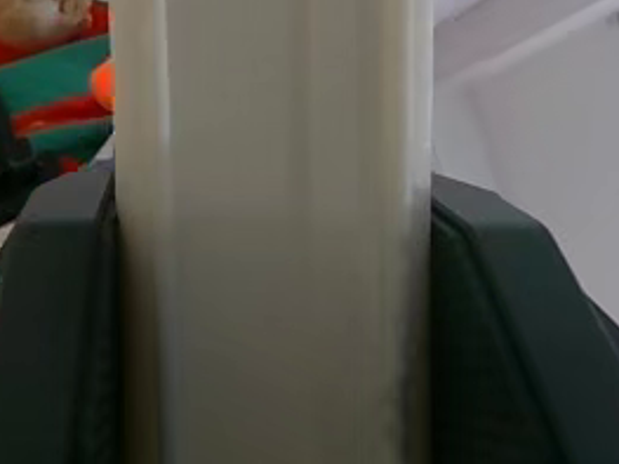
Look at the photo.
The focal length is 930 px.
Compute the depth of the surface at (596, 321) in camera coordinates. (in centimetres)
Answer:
6.9 centimeters
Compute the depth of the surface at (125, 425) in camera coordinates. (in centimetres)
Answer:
7.7 centimeters
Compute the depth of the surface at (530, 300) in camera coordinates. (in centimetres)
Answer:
7.0 centimeters
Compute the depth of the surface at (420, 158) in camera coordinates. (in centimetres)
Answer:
7.6 centimeters
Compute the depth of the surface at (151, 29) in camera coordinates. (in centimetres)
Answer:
7.2 centimeters
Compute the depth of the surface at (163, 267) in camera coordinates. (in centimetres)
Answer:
7.4 centimeters
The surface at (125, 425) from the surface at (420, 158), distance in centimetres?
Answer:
3.2 centimeters
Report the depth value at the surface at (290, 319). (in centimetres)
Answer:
7.5 centimeters
